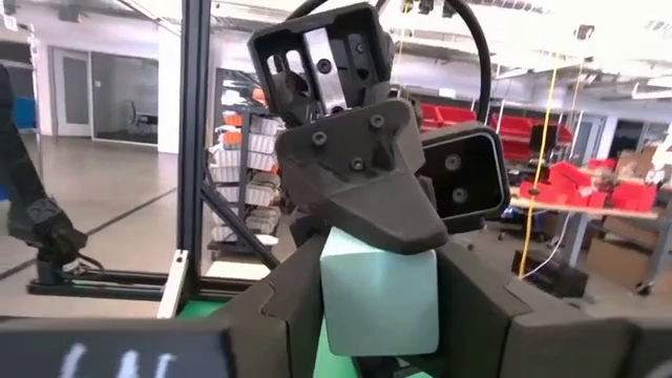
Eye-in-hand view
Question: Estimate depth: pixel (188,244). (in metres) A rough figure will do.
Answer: Approximately 0.6 m.

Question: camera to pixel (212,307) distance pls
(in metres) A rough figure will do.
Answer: Approximately 0.6 m.

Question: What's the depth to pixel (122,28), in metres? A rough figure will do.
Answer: Approximately 4.4 m.

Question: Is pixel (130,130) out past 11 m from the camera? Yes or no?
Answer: No.

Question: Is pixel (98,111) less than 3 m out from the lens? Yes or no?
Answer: No.

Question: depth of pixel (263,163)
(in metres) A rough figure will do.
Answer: Approximately 2.5 m.

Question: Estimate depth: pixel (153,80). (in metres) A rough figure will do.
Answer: Approximately 4.7 m.

